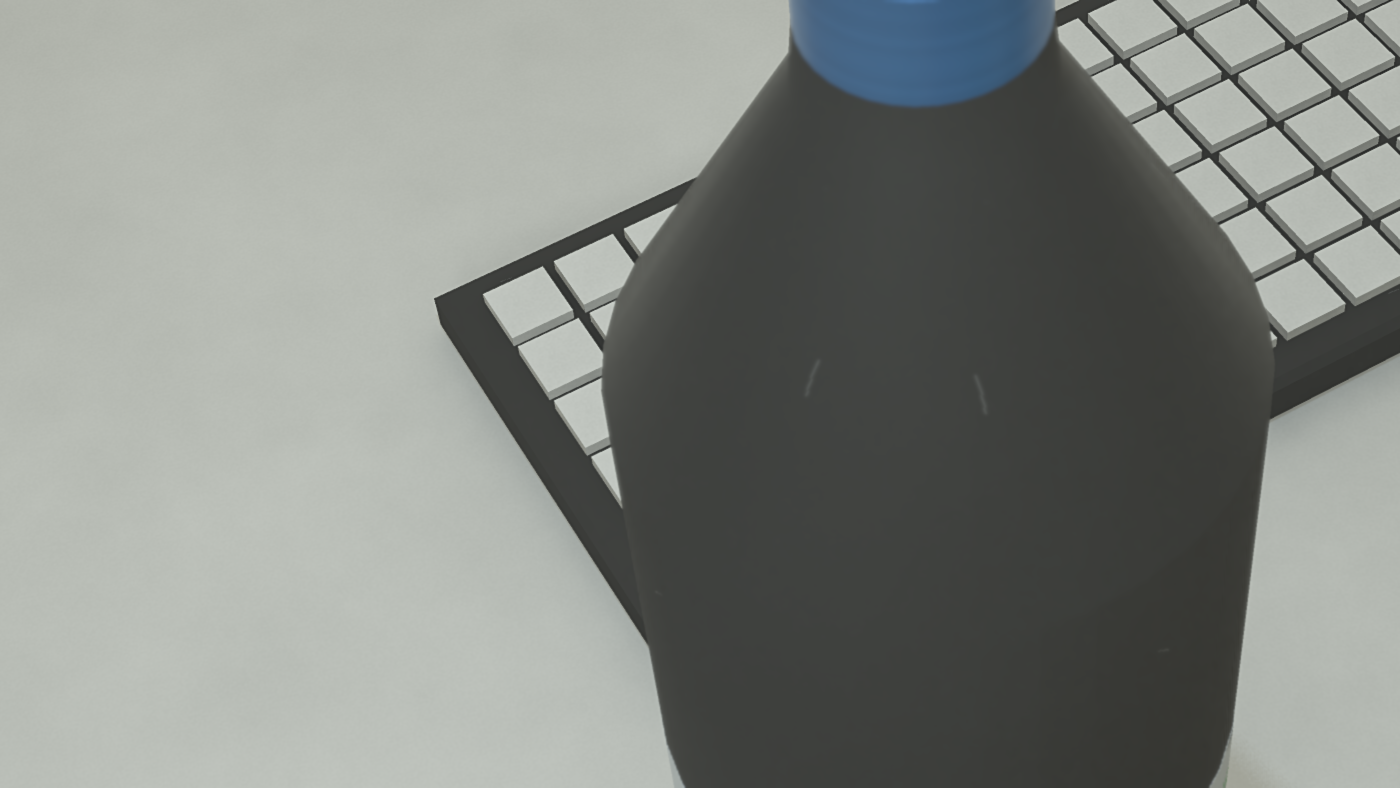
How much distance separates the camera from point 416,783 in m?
0.603

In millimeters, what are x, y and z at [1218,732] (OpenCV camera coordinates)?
(74, 49, 401)

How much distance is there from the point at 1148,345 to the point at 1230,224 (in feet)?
1.091

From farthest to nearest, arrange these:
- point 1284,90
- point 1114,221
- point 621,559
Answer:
point 1284,90 > point 621,559 > point 1114,221

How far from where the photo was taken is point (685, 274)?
34.6cm

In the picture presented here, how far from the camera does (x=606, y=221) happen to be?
68.0 cm

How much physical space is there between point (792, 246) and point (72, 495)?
372mm

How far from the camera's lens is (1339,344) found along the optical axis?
63.7 cm

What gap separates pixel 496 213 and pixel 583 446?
93mm

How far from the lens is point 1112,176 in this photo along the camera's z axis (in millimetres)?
329

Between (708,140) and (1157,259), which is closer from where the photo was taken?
(1157,259)

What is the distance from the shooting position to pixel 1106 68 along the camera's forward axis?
69.6 cm

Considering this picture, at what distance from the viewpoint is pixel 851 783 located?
0.372 m

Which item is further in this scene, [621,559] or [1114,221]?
[621,559]

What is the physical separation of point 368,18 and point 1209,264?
438 millimetres

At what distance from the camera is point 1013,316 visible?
0.323 metres

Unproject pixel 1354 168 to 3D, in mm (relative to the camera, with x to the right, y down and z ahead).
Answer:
(156, -54, 665)

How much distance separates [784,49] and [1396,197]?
165mm

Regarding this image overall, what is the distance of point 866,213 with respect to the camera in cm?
31.9

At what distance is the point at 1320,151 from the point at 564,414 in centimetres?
19.3

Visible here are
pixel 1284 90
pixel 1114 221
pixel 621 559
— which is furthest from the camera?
pixel 1284 90

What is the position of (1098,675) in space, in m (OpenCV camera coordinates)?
(0.051, 0.036, 0.354)
